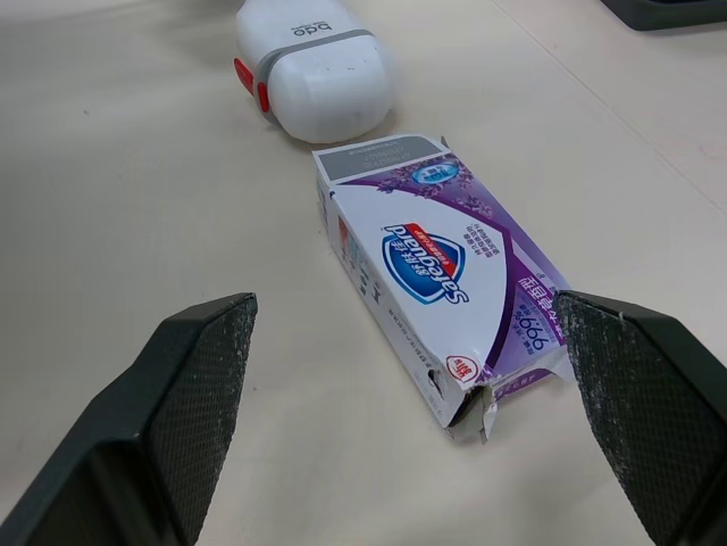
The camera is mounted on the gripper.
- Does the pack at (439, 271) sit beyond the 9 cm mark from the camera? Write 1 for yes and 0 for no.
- 1
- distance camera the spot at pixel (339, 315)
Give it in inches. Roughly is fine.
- Approximately 8 in.
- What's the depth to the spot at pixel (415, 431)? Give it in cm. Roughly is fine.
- Approximately 16 cm.
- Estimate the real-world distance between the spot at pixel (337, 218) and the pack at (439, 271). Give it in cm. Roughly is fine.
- Approximately 5 cm.
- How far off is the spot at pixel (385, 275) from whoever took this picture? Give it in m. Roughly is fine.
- Approximately 0.16 m.
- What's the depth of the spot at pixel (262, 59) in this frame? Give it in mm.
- Approximately 223 mm.
